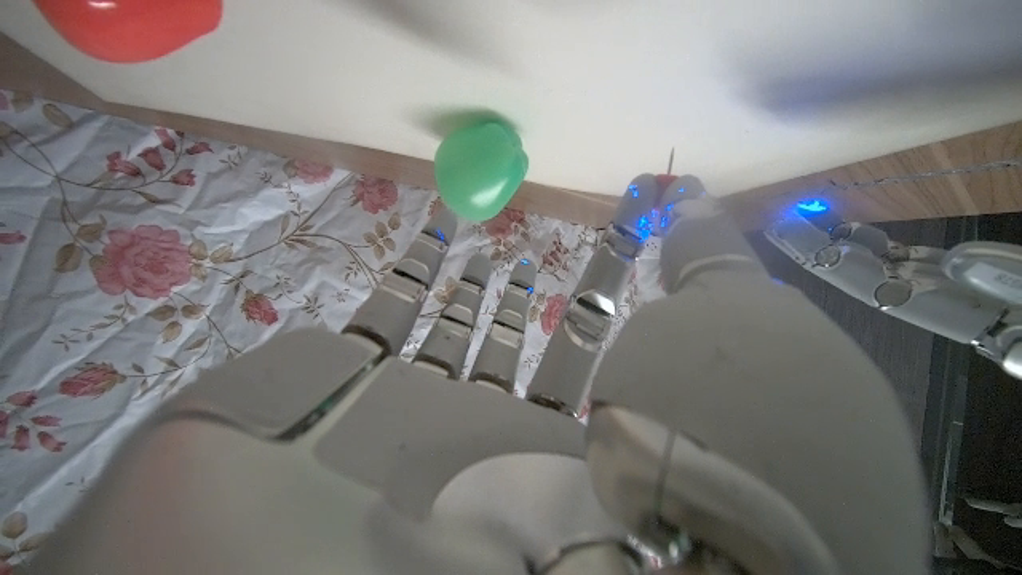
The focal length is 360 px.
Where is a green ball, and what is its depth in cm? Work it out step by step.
Location: (481, 168)
Edge pixels: (439, 188), (524, 152)
Span in the image = sqrt((524 - 439)^2 + (188 - 152)^2) = 92 px
Real span: about 7.2 cm
Distance from the camera = focal length * real span / span in the image = 360 * 7.2 / 92 = 28.2 cm
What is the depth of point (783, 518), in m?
0.041
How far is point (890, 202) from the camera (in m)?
0.432
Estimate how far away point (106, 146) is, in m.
0.390
